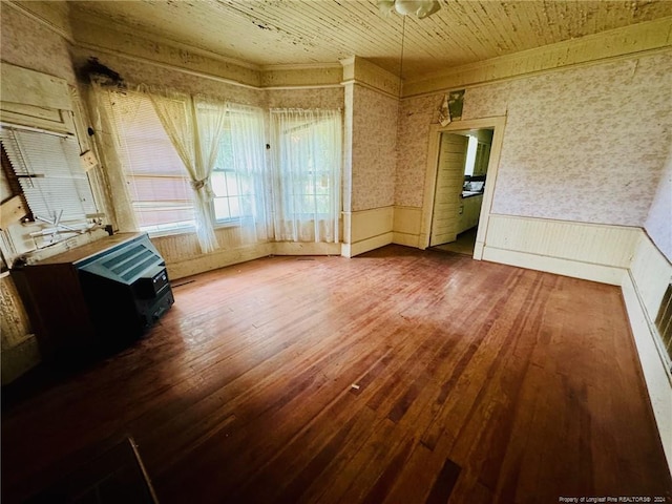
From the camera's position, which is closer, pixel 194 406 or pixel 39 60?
pixel 194 406

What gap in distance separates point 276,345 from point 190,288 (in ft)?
5.54

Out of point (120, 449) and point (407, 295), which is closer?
point (120, 449)

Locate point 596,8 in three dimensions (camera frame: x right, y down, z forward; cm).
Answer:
(240, -224, 244)

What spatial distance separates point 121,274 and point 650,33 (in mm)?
5444

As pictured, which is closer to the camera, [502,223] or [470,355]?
[470,355]

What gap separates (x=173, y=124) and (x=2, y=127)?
4.80ft

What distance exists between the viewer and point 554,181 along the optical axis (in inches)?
135

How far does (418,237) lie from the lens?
4863mm

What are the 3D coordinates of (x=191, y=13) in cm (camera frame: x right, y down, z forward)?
(-135, -223, 247)

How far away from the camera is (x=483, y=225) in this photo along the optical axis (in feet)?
13.3

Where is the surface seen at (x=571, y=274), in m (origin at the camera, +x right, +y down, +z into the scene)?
(3.12, 0.30, 3.50)

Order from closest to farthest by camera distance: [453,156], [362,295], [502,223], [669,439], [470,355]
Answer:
[669,439] < [470,355] < [362,295] < [502,223] < [453,156]

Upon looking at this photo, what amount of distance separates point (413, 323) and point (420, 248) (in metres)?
2.63

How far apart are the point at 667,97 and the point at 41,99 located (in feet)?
19.0

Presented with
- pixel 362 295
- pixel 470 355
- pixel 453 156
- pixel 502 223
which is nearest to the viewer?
pixel 470 355

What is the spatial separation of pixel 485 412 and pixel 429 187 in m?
3.69

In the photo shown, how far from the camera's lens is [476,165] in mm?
6535

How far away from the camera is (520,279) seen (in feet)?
11.3

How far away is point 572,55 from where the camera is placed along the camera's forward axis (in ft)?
10.0

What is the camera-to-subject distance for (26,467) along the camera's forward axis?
1.27 m

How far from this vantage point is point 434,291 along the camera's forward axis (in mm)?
3123

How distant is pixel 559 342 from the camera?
221cm
